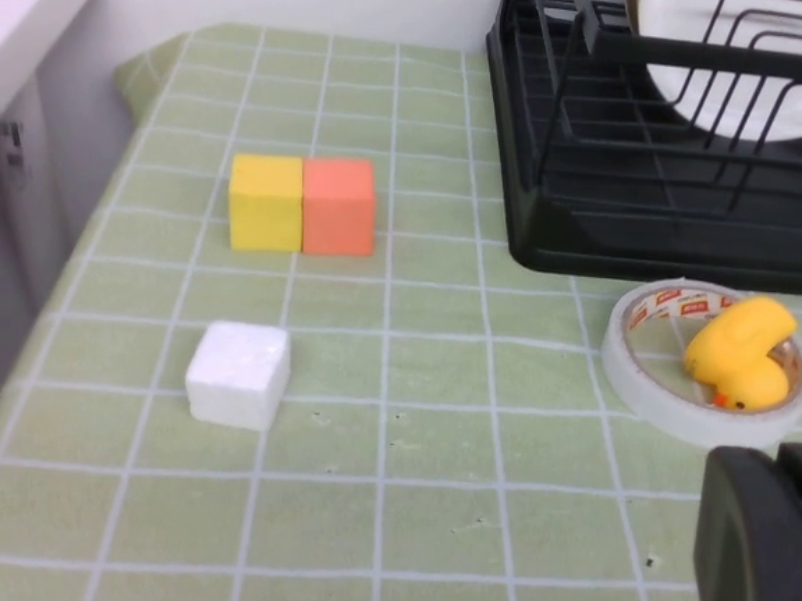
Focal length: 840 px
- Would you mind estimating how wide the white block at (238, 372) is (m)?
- About 0.041 m, judging by the image.
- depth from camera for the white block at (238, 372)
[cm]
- Looks like 35.0 cm.
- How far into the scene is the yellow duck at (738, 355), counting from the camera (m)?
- About 0.381 m.
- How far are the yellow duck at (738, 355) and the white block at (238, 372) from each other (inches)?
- roughly 8.7 in
